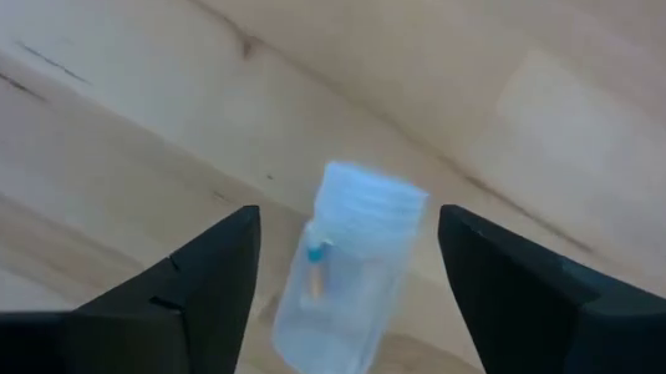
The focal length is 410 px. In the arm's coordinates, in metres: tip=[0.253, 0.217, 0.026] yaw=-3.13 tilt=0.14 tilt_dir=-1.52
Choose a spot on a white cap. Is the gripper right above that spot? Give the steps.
White cap: at (369, 203)
Going straight down, the gripper lands at: (353, 196)
Offset right in the image: about 0.005 m
Offset up in the image: about -0.002 m
Image right, in the arm's axes = (cos(yaw), sin(yaw)) = (cos(-3.13), sin(-3.13)) = (-1.000, -0.012)
Image up, in the arm's axes = (-sin(yaw), cos(yaw)) = (0.012, -1.000)
Move = offset right * image right + offset up * image up = 0.005 * (-1.000, -0.012) + (-0.002) * (0.012, -1.000) = (-0.005, 0.002) m
Target = tip + move = (0.253, 0.217) + (-0.005, 0.002) = (0.248, 0.219) m
Length of the move = sqrt((-0.005)^2 + 0.002^2) = 0.005 m
Lined up (within 0.02 m)? 0.005 < 0.02, so yes
